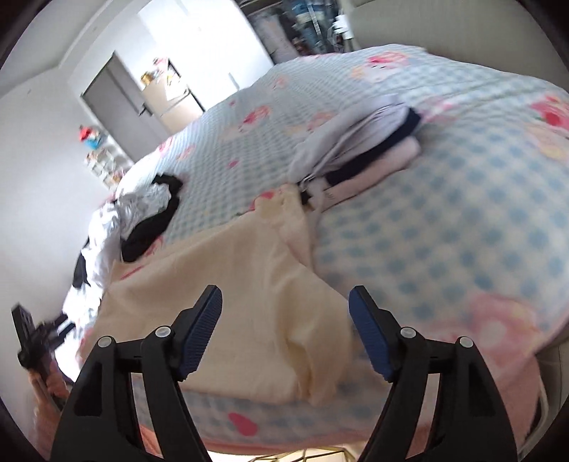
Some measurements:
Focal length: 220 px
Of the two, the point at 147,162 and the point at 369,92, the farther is the point at 147,162.
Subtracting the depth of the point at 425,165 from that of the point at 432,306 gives -0.09 metres.
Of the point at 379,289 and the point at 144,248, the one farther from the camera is the point at 144,248.
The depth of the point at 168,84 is 1.60 metres.
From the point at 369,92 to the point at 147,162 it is 1.28 metres.
